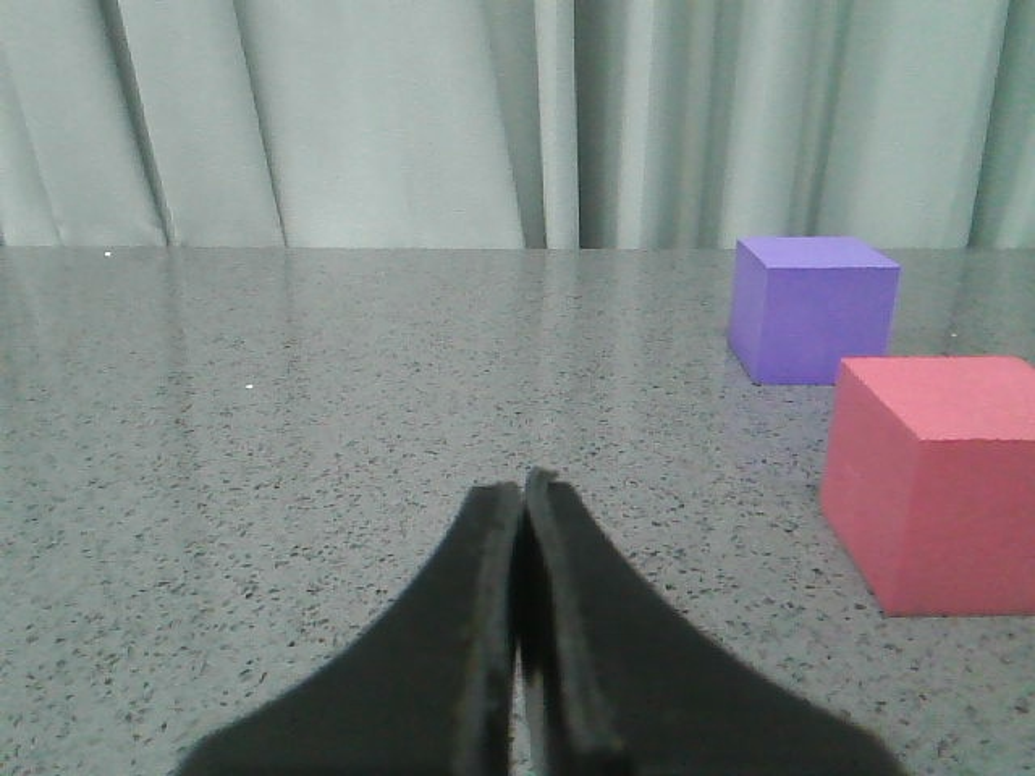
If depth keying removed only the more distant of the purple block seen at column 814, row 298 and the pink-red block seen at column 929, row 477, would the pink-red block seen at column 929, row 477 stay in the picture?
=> yes
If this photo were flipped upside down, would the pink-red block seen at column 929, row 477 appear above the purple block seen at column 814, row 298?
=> yes
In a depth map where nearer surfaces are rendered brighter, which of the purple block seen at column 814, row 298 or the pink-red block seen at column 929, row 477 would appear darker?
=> the purple block
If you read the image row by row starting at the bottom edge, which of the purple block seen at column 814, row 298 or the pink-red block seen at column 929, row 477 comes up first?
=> the pink-red block
